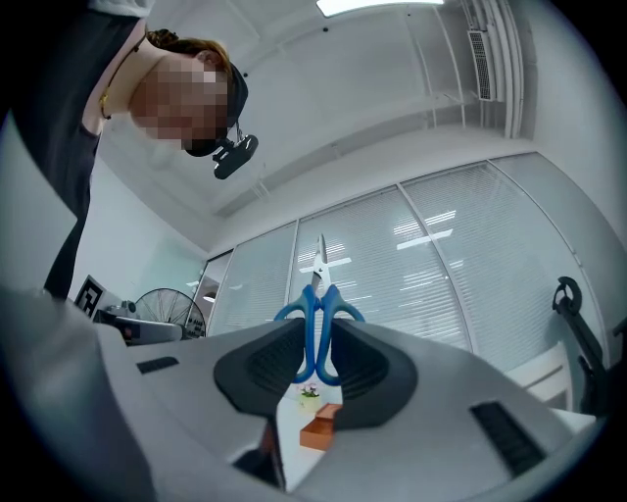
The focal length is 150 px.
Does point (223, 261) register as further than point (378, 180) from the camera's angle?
Yes

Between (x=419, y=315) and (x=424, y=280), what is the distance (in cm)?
19.8

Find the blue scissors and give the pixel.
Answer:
(318,312)

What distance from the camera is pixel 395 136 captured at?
166.6cm

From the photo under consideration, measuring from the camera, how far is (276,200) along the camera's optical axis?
200.8 centimetres

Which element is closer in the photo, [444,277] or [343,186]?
[444,277]

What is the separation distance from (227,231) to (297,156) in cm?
164.8

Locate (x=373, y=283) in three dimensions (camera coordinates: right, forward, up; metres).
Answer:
(0.342, 0.862, -0.224)

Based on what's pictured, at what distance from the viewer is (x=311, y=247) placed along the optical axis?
1.262 meters

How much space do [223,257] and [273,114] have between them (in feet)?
6.844

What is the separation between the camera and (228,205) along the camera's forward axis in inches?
98.79

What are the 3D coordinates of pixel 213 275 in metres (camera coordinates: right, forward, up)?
(-1.602, 1.958, -0.421)

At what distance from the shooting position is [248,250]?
1.646 m

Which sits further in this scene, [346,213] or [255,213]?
[255,213]

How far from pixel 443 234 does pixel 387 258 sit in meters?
0.412

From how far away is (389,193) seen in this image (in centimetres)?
120.1

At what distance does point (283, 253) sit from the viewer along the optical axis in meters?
1.346

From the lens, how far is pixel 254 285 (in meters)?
1.280
